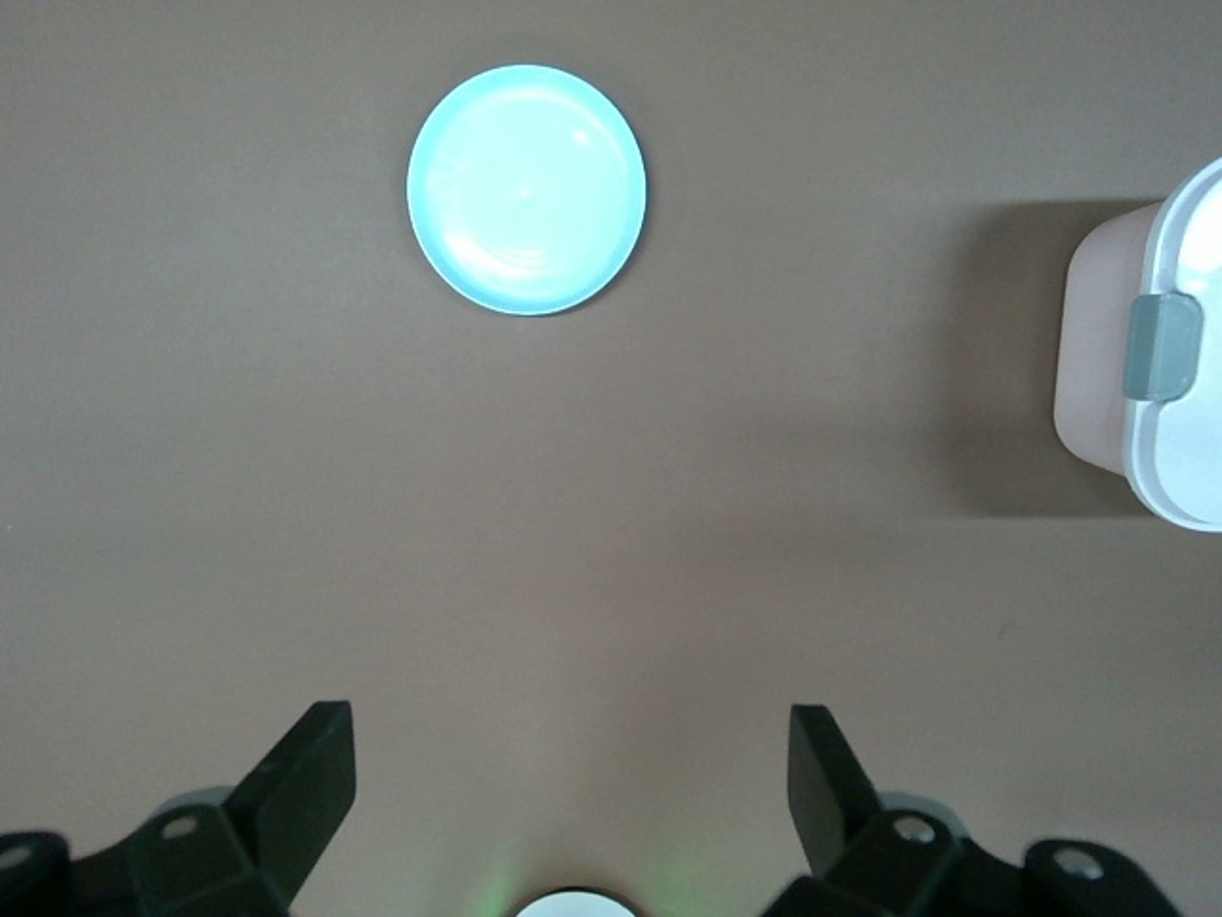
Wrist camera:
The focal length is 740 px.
will need to grip the light blue plate at (524, 170), how wide is it
Report lengths in cm.
I'd say 18.5 centimetres.

